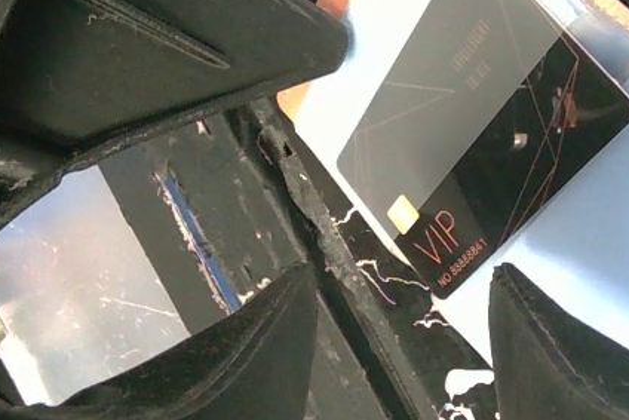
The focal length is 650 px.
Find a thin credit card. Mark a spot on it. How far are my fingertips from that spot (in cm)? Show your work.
Where the fingertips would meet: pixel (400, 273), depth ~ 14.9 cm
Thin credit card: pixel (497, 110), depth ~ 15.3 cm
Ahead = object depth - fingertip depth = 15.3 - 14.9 = 0.4 cm
Right of the fingertips ~ 2.3 cm
Down from the fingertips ~ -3.8 cm
Distance = sqrt(ahead**2 + right**2 + down**2) = sqrt(0.4**2 + 2.3**2 + (-3.8)**2) = 4.5 cm
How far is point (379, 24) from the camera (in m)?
0.169
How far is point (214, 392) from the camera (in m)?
0.074
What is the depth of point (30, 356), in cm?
59.1
